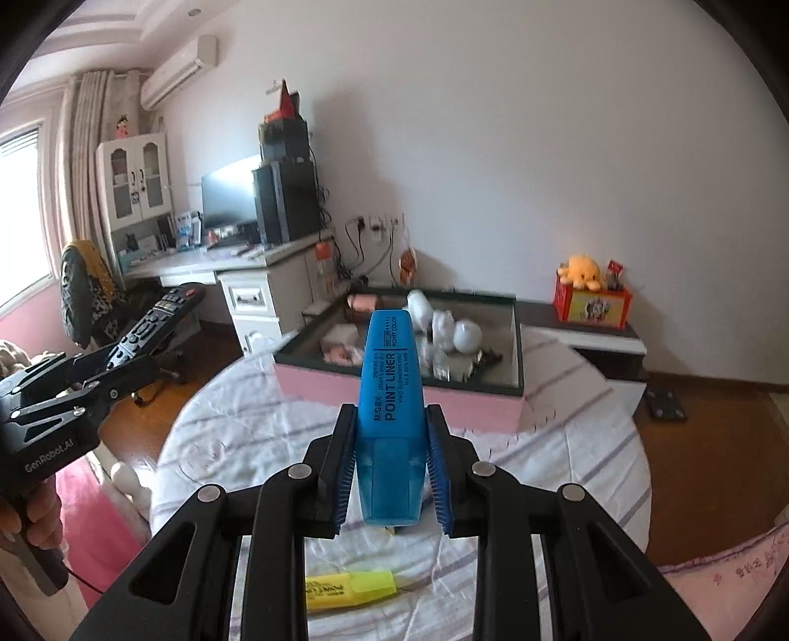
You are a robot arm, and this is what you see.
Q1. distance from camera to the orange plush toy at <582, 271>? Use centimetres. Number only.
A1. 99.2

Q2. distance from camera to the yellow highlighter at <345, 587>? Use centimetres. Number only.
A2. 14.9

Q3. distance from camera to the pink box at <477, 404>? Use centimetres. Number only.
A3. 27.3

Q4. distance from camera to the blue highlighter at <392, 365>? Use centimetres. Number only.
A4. 12.4

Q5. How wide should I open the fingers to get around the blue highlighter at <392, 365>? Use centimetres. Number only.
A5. 2.3

